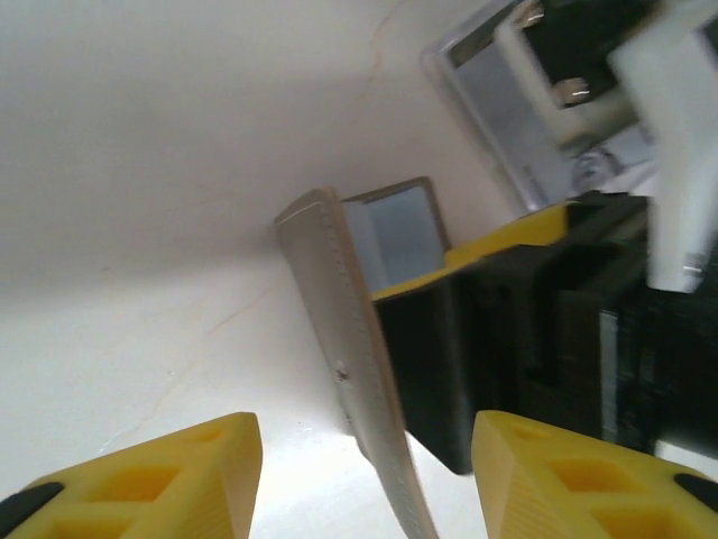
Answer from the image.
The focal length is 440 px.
### Camera-to-point (642,21) range? A rough figure will do.
Depth: 0.08 m.

### For this image, is the camera closer to point (237,163) or not, when compared with point (569,271)?
No

### Let me know the depth of point (138,213). A rough figure will do.
The camera is 0.16 m from point (138,213).

### Let me check the distance from point (173,444) to point (642,21). A rough figure will do.
Around 0.12 m.

### Check whether the distance from the camera to point (379,90) exceeds 0.14 m.
Yes

### Measure point (680,320) to point (379,90), straight line. A rough figure will do.
roughly 0.15 m

